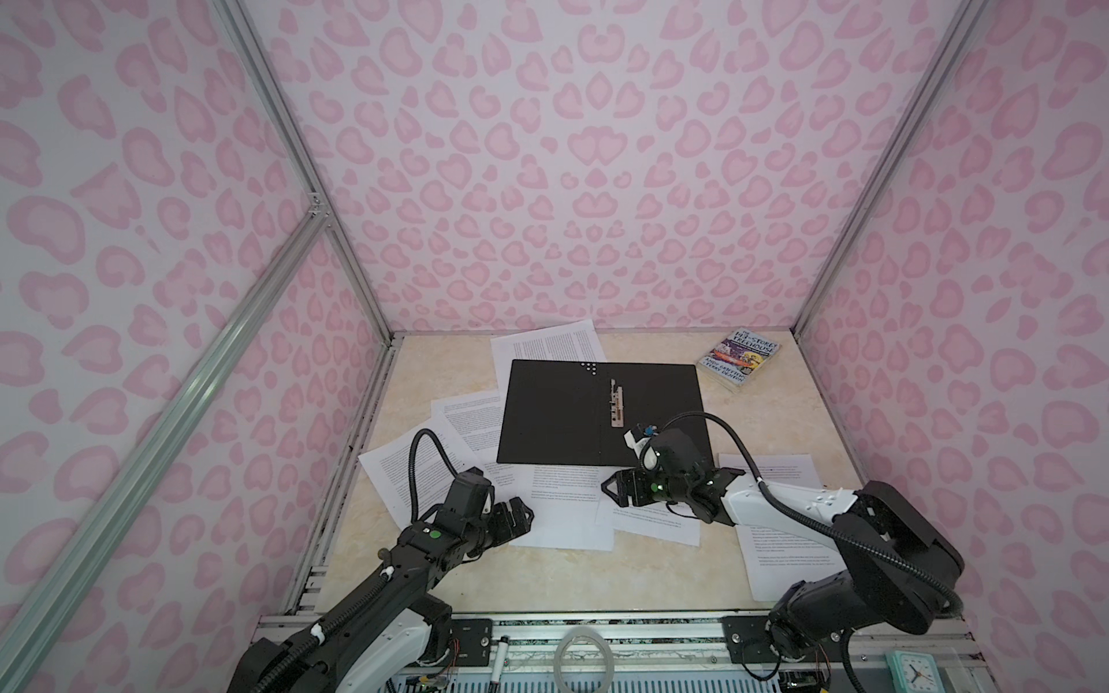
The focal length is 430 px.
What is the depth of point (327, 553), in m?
0.870
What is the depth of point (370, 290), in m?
1.145
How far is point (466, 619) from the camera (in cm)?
77.5
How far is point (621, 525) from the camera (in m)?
0.885
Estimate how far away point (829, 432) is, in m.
1.038
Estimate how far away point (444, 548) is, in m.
0.598
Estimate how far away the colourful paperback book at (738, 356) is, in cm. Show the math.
Physical size ≈ 14.7 cm
Edge pixels: (720, 337), (757, 375)
Size in pixels = √((757 - 720)² + (375 - 337)²) = 53 px
Distance = focal length × physical size / size in pixels = 430 × 14.7 / 53 = 119.3 cm
